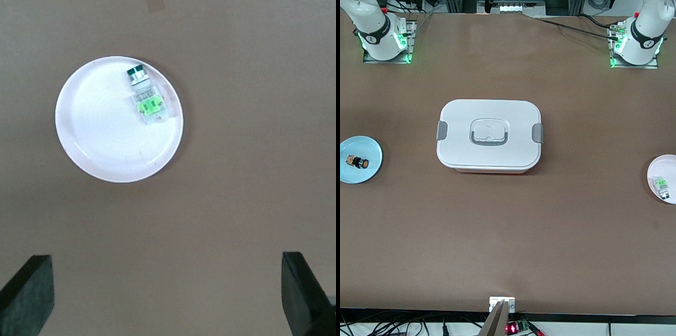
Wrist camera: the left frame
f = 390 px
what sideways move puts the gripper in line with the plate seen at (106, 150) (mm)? 122 mm to the left
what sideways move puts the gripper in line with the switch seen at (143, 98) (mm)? 61 mm to the left
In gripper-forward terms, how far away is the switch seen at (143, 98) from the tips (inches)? 15.1 in
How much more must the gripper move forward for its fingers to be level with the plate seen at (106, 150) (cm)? 41.8 cm
